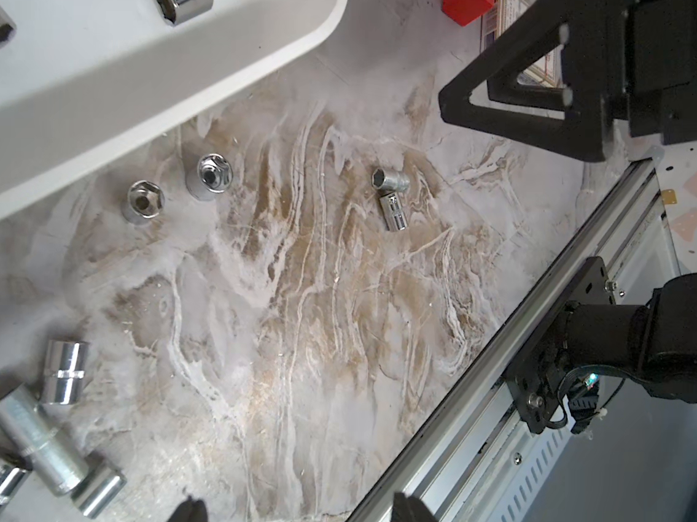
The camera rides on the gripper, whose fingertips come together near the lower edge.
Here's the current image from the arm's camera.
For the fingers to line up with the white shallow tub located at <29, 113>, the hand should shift 12.2 centimetres to the left.
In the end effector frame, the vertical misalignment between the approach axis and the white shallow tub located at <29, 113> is 6.9 centimetres up.
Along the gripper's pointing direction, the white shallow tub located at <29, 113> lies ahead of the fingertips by 13.6 centimetres.
